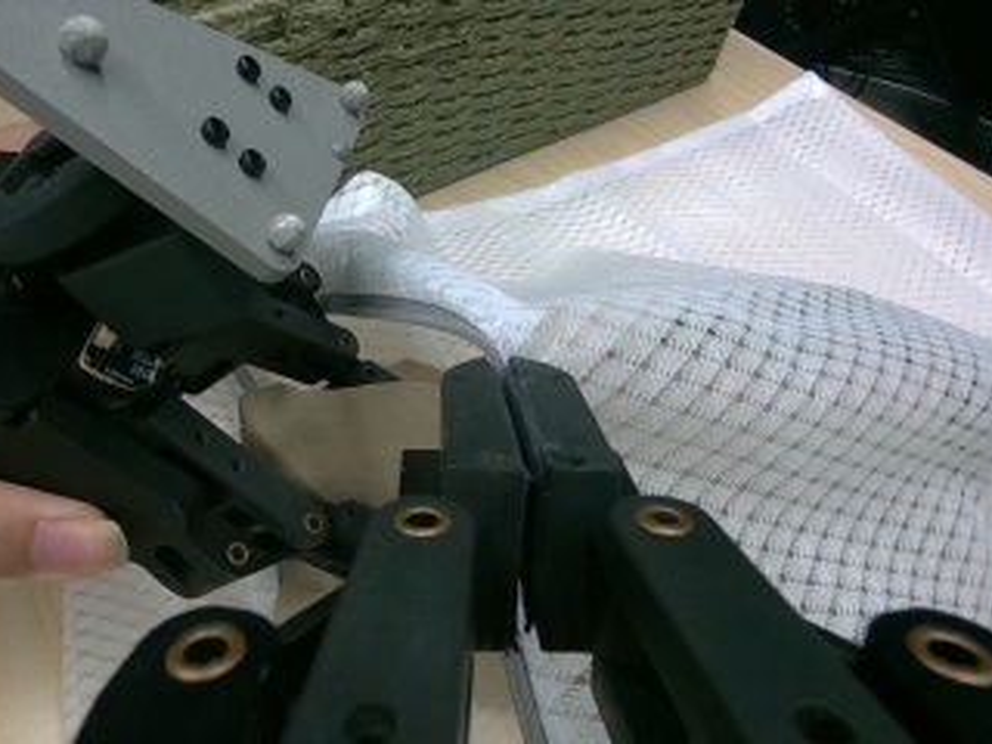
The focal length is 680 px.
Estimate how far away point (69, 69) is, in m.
0.097
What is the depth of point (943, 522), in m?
0.211
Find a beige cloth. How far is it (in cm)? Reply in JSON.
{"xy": [361, 426], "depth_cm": 18.1}
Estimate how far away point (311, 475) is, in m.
0.177
